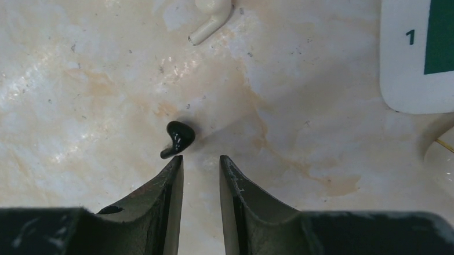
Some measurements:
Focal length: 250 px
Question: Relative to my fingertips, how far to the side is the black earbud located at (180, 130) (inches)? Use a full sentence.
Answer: The left/right gap between the gripper fingers and the black earbud located at (180, 130) measures 0.5 in to the left.

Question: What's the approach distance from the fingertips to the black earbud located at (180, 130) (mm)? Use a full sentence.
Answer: The forward offset of the black earbud located at (180, 130) from the gripper's fingertips along the tool axis is 15 mm.

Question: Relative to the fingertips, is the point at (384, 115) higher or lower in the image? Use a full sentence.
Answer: In the image, the point at (384, 115) appears higher than the fingertips.

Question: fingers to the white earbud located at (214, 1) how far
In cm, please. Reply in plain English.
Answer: Straight-line range from the fingertips to the white earbud located at (214, 1): 8.6 cm.

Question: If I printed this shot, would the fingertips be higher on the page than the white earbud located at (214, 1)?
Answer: No.

